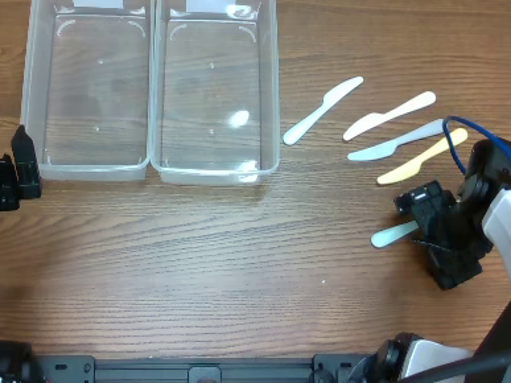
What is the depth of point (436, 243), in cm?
80.2
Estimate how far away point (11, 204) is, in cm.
61.1
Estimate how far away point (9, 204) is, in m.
0.61
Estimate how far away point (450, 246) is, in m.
0.78
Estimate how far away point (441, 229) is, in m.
0.78
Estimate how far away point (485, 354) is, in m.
0.49
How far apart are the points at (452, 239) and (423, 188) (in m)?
0.11
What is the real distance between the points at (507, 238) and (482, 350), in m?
0.14
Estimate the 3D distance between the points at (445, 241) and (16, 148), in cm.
54.4
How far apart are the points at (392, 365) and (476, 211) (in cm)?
20.8
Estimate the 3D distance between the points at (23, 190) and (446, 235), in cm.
52.3
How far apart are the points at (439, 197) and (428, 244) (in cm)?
6.9
